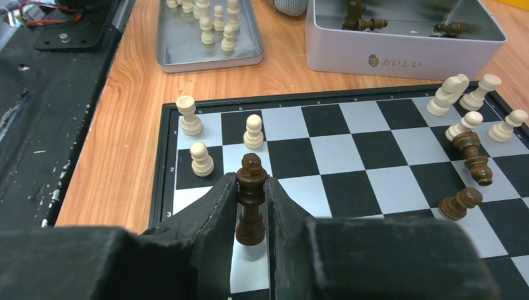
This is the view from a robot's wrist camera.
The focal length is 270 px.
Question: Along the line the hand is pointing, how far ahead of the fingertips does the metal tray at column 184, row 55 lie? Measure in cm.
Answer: 19.6 cm

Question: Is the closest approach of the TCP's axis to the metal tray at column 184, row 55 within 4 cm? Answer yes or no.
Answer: No

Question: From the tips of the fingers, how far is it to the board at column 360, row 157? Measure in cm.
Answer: 10.4 cm

